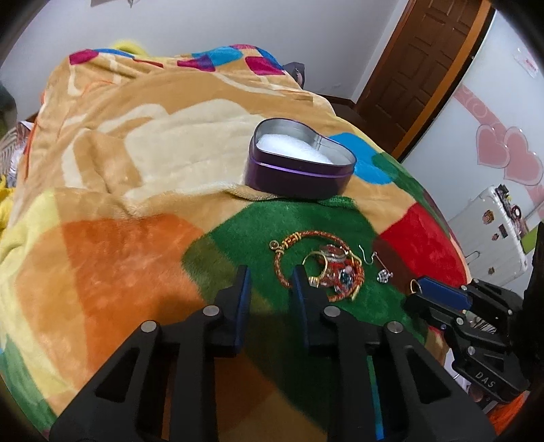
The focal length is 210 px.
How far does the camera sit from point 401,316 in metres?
0.128

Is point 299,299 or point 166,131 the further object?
point 166,131

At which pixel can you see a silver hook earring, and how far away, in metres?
[384,276], 0.146 metres

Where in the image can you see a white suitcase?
(490, 238)

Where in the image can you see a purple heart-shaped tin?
(299, 163)

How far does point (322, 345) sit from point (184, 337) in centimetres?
5.0

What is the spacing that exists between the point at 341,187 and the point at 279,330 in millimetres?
128

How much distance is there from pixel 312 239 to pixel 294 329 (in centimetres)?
6.8

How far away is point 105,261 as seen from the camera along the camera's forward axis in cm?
8.7

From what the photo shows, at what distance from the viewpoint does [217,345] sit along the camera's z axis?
0.209ft

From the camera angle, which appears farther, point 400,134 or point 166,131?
point 400,134

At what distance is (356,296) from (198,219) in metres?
0.125

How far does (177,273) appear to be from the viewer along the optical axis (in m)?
0.105

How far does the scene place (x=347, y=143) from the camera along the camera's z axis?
0.261m

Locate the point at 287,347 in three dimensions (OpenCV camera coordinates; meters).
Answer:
(0.008, 0.071, 0.100)

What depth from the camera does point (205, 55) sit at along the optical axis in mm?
503

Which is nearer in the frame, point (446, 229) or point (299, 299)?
point (299, 299)

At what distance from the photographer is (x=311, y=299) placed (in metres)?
0.090

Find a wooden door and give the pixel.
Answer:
[424, 64]

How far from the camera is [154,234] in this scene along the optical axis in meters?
0.128

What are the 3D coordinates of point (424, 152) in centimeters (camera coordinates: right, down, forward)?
(84.4, -37.2, 89.5)
